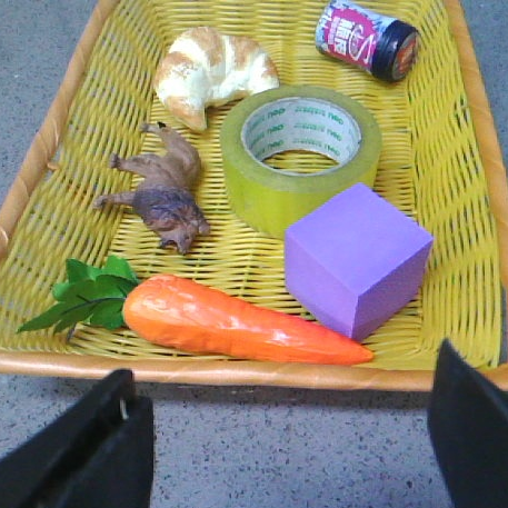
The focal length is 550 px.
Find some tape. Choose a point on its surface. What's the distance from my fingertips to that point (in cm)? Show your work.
Where the fingertips would meet: pixel (290, 404), depth: about 11.7 cm
Tape: pixel (288, 117), depth: about 40.8 cm
Ahead = object depth - fingertip depth = 40.8 - 11.7 = 29.1 cm
Right of the fingertips: about 0.6 cm
Down from the fingertips: about -13.4 cm
Distance = sqrt(ahead^2 + right^2 + down^2) = sqrt(29.1^2 + 0.6^2 + (-13.4)^2) = 32.0 cm
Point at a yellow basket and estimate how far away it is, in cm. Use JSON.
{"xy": [441, 171], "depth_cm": 38.3}
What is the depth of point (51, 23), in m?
0.558
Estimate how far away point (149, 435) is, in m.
0.114
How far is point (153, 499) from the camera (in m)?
0.290
